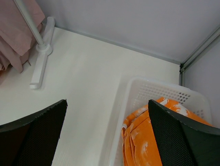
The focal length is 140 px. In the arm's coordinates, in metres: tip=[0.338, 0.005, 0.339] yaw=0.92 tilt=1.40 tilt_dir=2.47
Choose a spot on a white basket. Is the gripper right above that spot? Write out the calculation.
White basket: at (161, 86)
Spot straight below the gripper: (95, 142)
Error right in the picture: about 0.203 m
Error up in the picture: about 0.157 m
Picture right, in the arm's axes = (cos(yaw), sin(yaw)) = (cos(0.92), sin(0.92)) = (0.606, 0.796)
Picture up, in the arm's axes = (-sin(yaw), cos(yaw)) = (-0.796, 0.606)
Move = error right * picture right + error up * picture up = 0.203 * (0.606, 0.796) + 0.157 * (-0.796, 0.606) = (-0.002, 0.257) m
Goal = tip + move = (0.338, 0.005) + (-0.002, 0.257) = (0.336, 0.262) m
Length of the move = sqrt((-0.002)^2 + 0.257^2) = 0.257 m
Lined up (within 0.02 m)? 0.257 >= 0.02, so no
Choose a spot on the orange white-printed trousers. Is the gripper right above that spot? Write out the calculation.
Orange white-printed trousers: at (151, 138)
Spot straight below the gripper: (95, 142)
Error right in the picture: about 0.163 m
Error up in the picture: about 0.004 m
Picture right, in the arm's axes = (cos(yaw), sin(yaw)) = (cos(0.92), sin(0.92)) = (0.606, 0.796)
Picture up, in the arm's axes = (-sin(yaw), cos(yaw)) = (-0.796, 0.606)
Move = error right * picture right + error up * picture up = 0.163 * (0.606, 0.796) + 0.004 * (-0.796, 0.606) = (0.096, 0.132) m
Goal = tip + move = (0.338, 0.005) + (0.096, 0.132) = (0.434, 0.137) m
Length of the move = sqrt(0.096^2 + 0.132^2) = 0.163 m
Lined up (within 0.02 m)? 0.163 >= 0.02, so no
